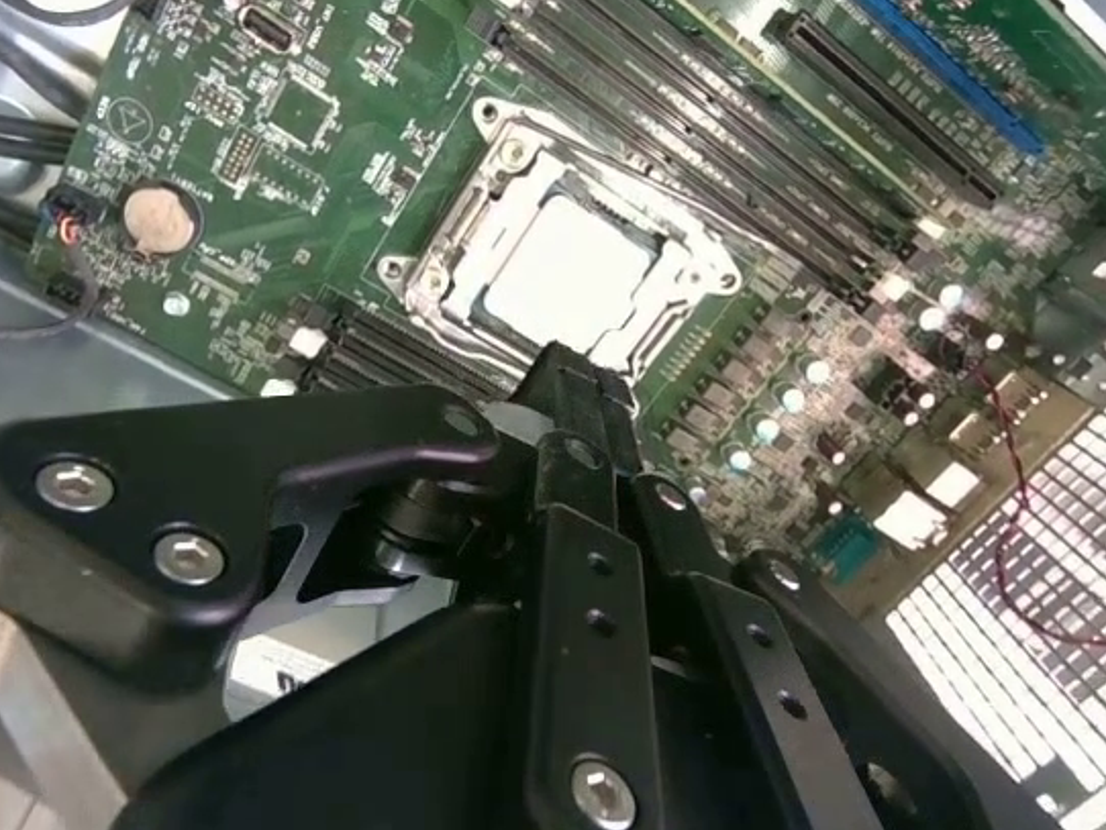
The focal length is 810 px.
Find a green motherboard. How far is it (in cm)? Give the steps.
Location: (856, 147)
Edge pixels: (88, 251), (1072, 251)
Span in the image = 1072 - 88 = 984 px
True span ≈ 32.4 cm
Distance from the camera = focal length * true span / span in the image = 810 * 32.4 / 984 = 26.7 cm
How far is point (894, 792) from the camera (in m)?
0.094
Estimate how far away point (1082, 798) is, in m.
0.214
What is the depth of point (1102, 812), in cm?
20.3
